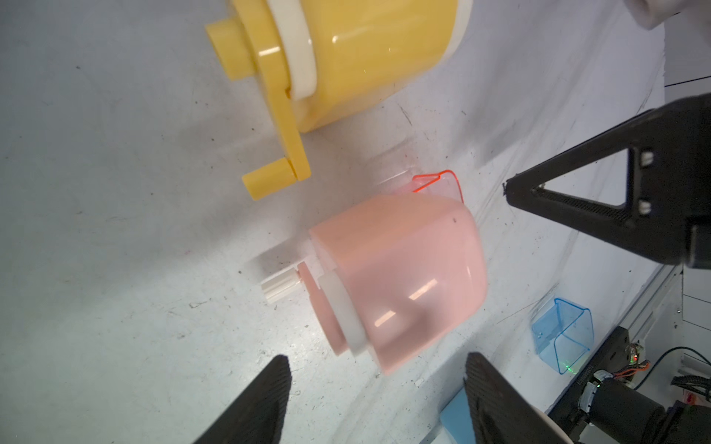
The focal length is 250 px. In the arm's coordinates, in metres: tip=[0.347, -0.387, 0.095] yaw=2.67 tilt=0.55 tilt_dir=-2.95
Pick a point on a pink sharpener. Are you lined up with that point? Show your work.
Pink sharpener: at (400, 276)
Where the gripper would land: (313, 290)
Error right in the image ~ 0.013 m
Error up in the image ~ 0.032 m
Image right, in the arm's axes = (cos(yaw), sin(yaw)) = (cos(2.67), sin(2.67)) = (-0.891, 0.454)
Image up, in the arm's axes = (-sin(yaw), cos(yaw)) = (-0.454, -0.891)
Move = error right * image right + error up * image up = 0.013 * (-0.891, 0.454) + 0.032 * (-0.454, -0.891) = (-0.026, -0.023) m
New position = tip + move = (0.347, -0.387) + (-0.026, -0.023) = (0.321, -0.410) m
Distance to move = sqrt((-0.026)**2 + (-0.023)**2) = 0.035 m
Lined up (within 0.02 m)? 0.035 >= 0.02, so no
